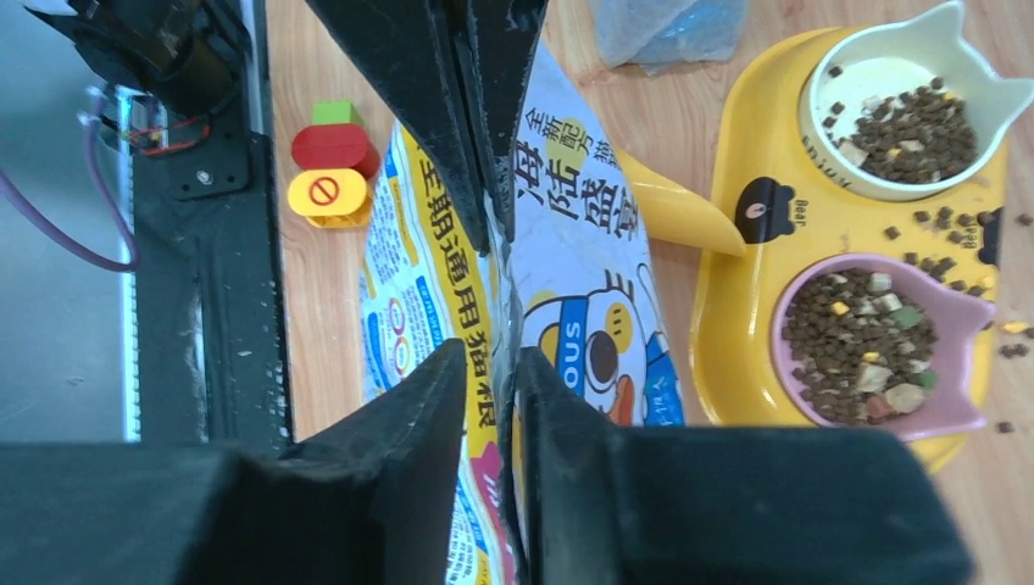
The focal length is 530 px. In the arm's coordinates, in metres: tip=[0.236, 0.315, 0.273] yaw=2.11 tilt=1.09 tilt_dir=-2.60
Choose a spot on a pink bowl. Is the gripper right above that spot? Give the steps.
Pink bowl: at (960, 313)
Spot straight below the gripper: (496, 360)
Offset right in the image ≈ 0.295 m
Offset up in the image ≈ 0.040 m
Image right, in the arm's axes = (cos(yaw), sin(yaw)) = (cos(2.11), sin(2.11)) = (-0.513, 0.858)
Image up, in the arm's axes = (-sin(yaw), cos(yaw)) = (-0.858, -0.513)
Move = offset right × image right + offset up × image up = 0.295 × (-0.513, 0.858) + 0.040 × (-0.858, -0.513) = (-0.186, 0.233) m
New position = tip + move = (0.236, 0.315) + (-0.186, 0.233) = (0.050, 0.548) m
Distance to move = √((-0.186)² + 0.233²) = 0.298 m
Lined up (within 0.02 m)? 0.298 ≥ 0.02, so no
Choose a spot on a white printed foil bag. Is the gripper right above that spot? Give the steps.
White printed foil bag: at (432, 287)
Spot straight below the gripper: (496, 360)
Offset right in the image ≈ -0.027 m
Offset up in the image ≈ 0.031 m
Image right, in the arm's axes = (cos(yaw), sin(yaw)) = (cos(2.11), sin(2.11)) = (-0.513, 0.858)
Image up, in the arm's axes = (-sin(yaw), cos(yaw)) = (-0.858, -0.513)
Move = offset right × image right + offset up × image up = -0.027 × (-0.513, 0.858) + 0.031 × (-0.858, -0.513) = (-0.013, -0.039) m
New position = tip + move = (0.236, 0.315) + (-0.013, -0.039) = (0.223, 0.276) m
Distance to move = √((-0.013)² + (-0.039)²) = 0.041 m
Lined up (within 0.02 m)? 0.041 ≥ 0.02, so no
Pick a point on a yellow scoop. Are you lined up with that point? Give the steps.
Yellow scoop: at (683, 219)
Spot straight below the gripper: (496, 360)
Offset right in the image ≈ 0.121 m
Offset up in the image ≈ 0.109 m
Image right, in the arm's axes = (cos(yaw), sin(yaw)) = (cos(2.11), sin(2.11)) = (-0.513, 0.858)
Image up, in the arm's axes = (-sin(yaw), cos(yaw)) = (-0.858, -0.513)
Move = offset right × image right + offset up × image up = 0.121 × (-0.513, 0.858) + 0.109 × (-0.858, -0.513) = (-0.156, 0.048) m
New position = tip + move = (0.236, 0.315) + (-0.156, 0.048) = (0.080, 0.363) m
Distance to move = √((-0.156)² + 0.048²) = 0.163 m
Lined up (within 0.02 m)? 0.163 ≥ 0.02, so no
